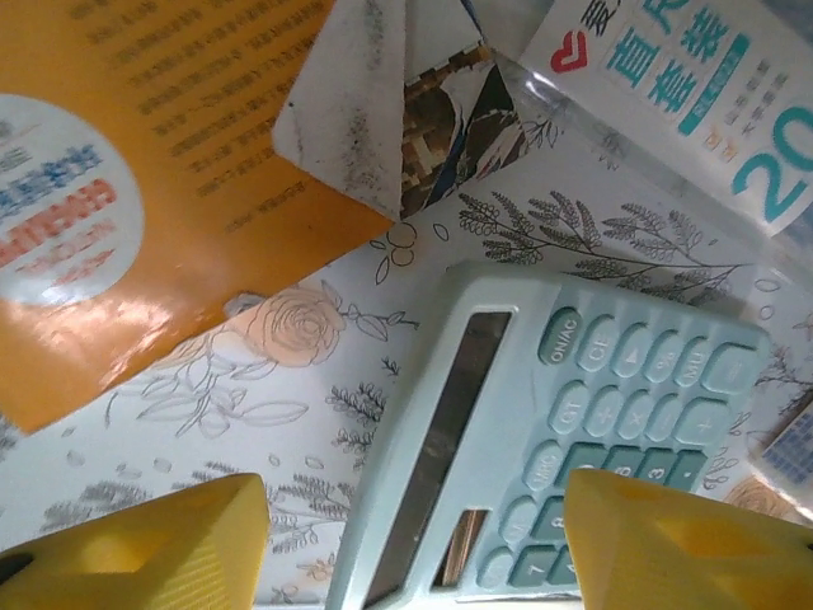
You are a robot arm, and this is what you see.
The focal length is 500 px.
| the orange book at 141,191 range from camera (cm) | 11.9 |
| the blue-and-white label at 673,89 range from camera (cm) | 13.9 |
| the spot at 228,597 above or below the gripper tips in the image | below |
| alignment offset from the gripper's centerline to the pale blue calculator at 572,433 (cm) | 5.1 right, 3.3 down |
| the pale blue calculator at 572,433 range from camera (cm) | 15.8 |
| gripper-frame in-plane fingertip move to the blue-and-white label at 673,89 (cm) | 7.4 right, 6.8 up |
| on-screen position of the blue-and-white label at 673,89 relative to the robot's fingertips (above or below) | above |
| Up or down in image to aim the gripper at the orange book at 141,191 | up |
